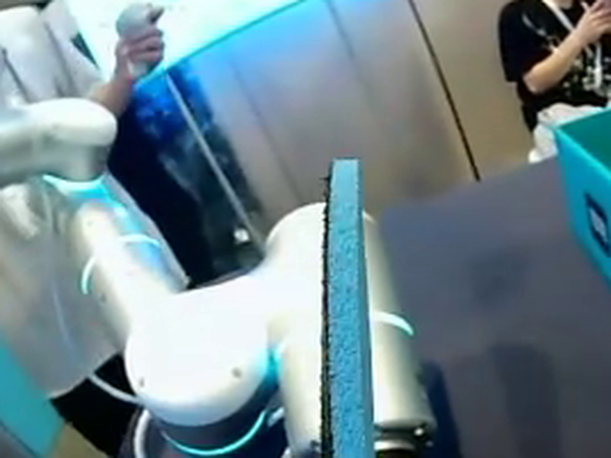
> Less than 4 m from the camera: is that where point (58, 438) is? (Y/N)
Y
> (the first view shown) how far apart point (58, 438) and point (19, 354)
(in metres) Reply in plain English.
It's about 2.014 m.
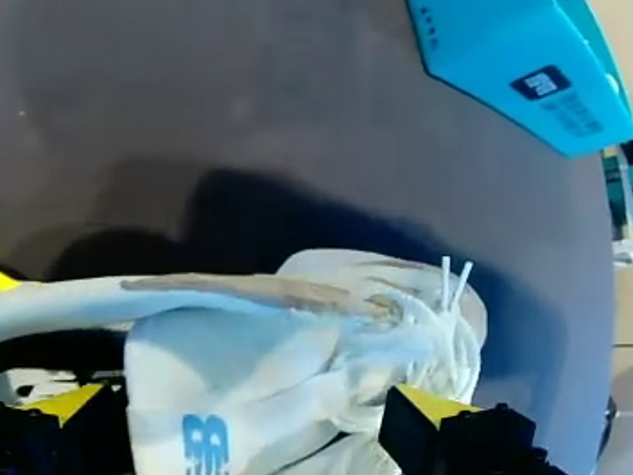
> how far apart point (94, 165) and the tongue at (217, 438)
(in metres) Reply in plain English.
~0.140 m
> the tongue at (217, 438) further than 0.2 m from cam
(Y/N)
N
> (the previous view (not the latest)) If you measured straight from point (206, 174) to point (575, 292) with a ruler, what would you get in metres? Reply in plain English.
Somewhere around 1.857 m.
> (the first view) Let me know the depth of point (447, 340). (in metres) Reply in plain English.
It's about 0.478 m away.
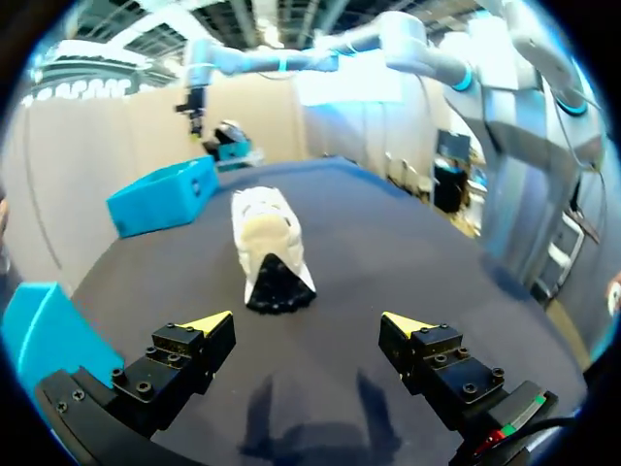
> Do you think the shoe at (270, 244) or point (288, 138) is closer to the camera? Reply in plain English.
the shoe at (270, 244)
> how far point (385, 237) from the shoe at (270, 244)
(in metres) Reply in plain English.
~0.253 m
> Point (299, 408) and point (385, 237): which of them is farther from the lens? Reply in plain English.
Point (385, 237) sits farther back.
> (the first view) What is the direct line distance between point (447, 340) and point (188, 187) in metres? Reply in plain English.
It's about 1.820 m.
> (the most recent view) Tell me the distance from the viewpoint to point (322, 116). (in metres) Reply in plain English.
Its depth is about 2.030 m.
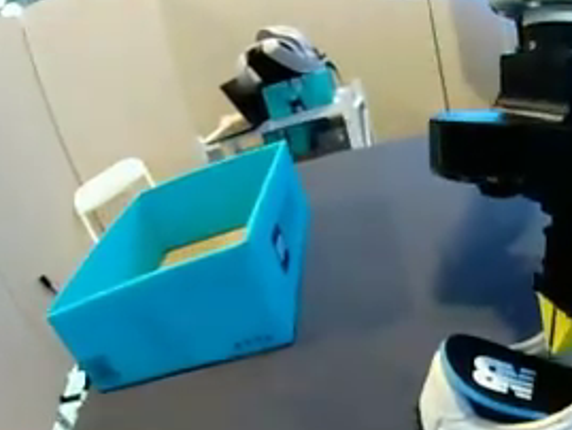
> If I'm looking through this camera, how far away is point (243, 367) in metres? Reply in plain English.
It's 0.501 m away.
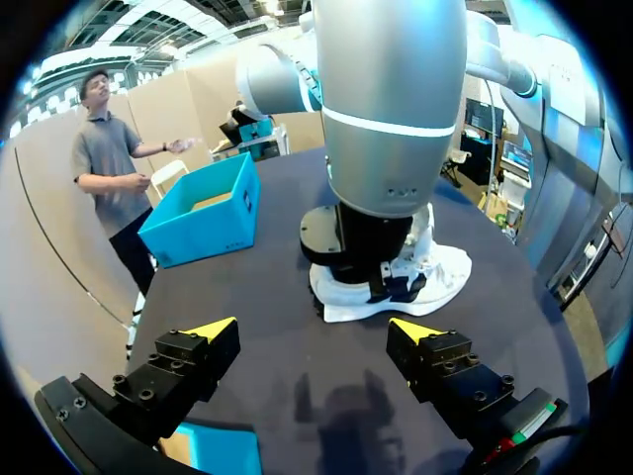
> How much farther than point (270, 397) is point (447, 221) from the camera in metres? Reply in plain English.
0.213 m.
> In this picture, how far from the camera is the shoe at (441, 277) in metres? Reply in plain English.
Close to 0.287 m.
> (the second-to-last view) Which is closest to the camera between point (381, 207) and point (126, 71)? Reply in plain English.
Point (381, 207) is nearer the lens.
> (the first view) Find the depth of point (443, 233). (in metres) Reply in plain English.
Looks like 0.663 m.
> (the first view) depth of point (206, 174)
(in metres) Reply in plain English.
I'd estimate 2.120 m.
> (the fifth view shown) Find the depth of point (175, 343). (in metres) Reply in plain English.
That's 0.062 m.
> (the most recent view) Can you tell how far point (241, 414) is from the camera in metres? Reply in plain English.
Somewhere near 0.220 m.
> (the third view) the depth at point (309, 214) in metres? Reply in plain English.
0.486 m or so.
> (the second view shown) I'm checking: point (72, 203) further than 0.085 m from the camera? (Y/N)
Y
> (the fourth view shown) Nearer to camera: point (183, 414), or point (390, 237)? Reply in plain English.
Point (183, 414).
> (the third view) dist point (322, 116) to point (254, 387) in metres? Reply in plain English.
~2.426 m
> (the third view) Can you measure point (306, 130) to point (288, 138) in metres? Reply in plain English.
Roughly 0.227 m.
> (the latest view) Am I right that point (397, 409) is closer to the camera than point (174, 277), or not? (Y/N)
Y
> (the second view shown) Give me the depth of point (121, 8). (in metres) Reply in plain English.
Depth: 0.171 m.
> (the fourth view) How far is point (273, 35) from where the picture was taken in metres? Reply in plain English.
Looks like 1.915 m.
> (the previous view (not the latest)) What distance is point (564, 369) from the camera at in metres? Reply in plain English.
The camera is 0.252 m from point (564, 369).
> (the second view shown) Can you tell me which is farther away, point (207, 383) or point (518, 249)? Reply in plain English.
Point (518, 249) is further away.
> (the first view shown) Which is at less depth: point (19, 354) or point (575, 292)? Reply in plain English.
Should be point (575, 292).
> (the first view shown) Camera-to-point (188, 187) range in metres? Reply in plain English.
I'd say 2.137 m.
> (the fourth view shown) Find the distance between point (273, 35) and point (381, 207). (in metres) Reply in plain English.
1.438 m
